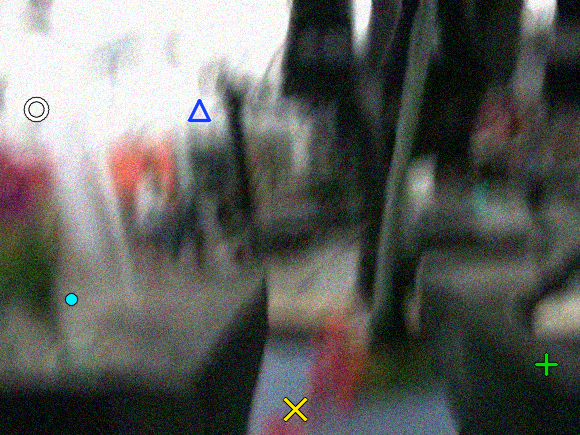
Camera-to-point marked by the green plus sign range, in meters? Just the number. 0.06
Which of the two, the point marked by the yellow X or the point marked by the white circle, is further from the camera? point marked by the white circle
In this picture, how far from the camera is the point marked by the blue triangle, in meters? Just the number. 4.84
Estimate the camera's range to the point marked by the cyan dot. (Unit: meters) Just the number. 4.47
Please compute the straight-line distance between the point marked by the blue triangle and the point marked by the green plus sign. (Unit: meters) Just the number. 5.09
